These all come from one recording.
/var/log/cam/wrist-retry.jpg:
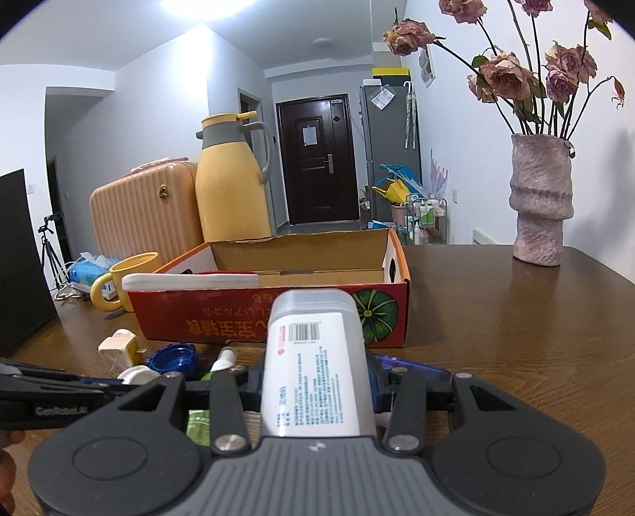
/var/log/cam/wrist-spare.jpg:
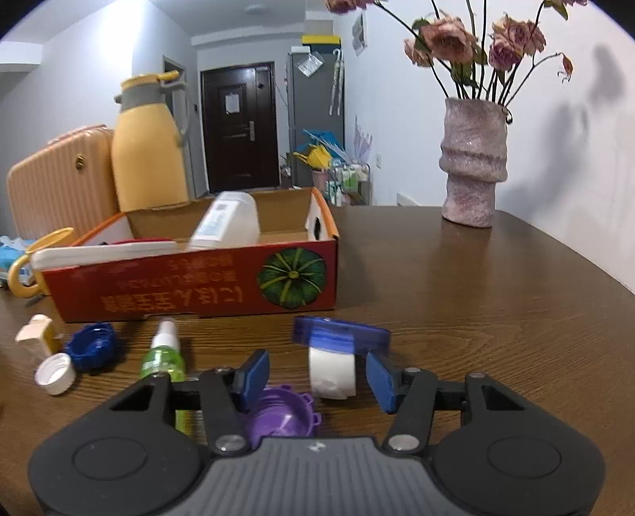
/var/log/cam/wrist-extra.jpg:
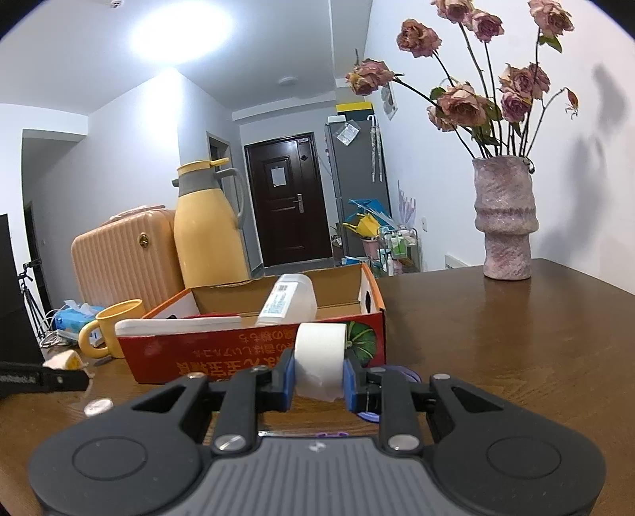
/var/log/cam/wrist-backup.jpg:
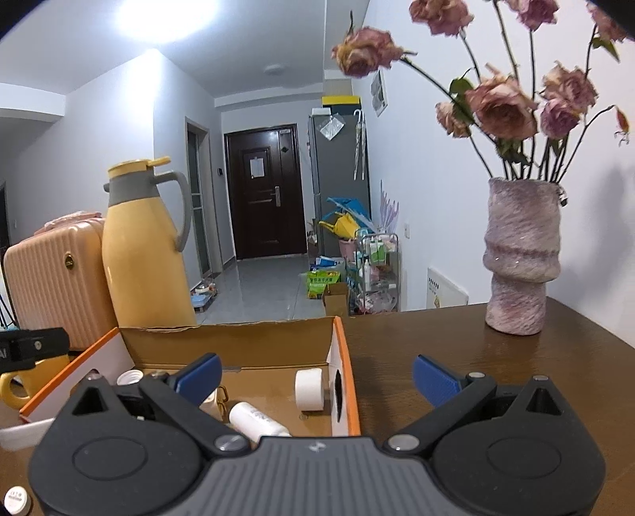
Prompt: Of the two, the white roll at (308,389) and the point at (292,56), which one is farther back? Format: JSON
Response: {"estimate": "point at (292,56)"}

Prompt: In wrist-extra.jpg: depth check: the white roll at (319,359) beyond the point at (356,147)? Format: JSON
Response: {"estimate": false}

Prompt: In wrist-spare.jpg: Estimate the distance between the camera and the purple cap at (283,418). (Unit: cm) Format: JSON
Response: {"estimate_cm": 16.1}

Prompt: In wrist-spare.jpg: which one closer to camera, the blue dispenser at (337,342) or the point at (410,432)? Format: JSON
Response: {"estimate": "point at (410,432)"}

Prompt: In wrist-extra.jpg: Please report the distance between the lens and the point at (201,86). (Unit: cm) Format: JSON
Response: {"estimate_cm": 288.5}

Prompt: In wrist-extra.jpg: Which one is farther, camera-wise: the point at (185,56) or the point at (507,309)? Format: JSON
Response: {"estimate": "point at (185,56)"}

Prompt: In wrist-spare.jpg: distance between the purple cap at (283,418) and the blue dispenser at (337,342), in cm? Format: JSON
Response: {"estimate_cm": 5.6}

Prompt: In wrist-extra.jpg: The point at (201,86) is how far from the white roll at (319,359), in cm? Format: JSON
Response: {"estimate_cm": 403.9}

